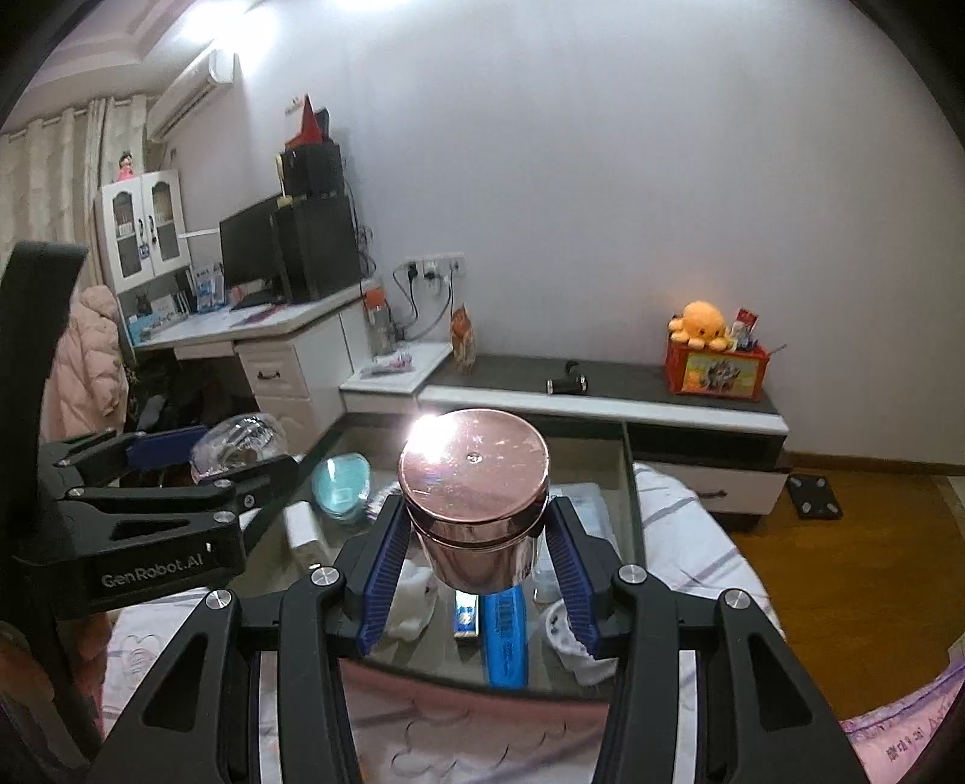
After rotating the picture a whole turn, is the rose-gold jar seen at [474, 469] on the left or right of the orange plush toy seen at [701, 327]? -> left
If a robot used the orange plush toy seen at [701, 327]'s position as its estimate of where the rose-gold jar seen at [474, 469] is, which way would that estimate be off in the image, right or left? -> right
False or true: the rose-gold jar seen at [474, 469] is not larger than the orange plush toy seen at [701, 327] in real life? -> true
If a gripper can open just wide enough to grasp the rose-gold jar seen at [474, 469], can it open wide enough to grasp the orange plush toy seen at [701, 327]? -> no
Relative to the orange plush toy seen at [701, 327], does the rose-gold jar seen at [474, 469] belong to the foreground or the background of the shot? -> the foreground
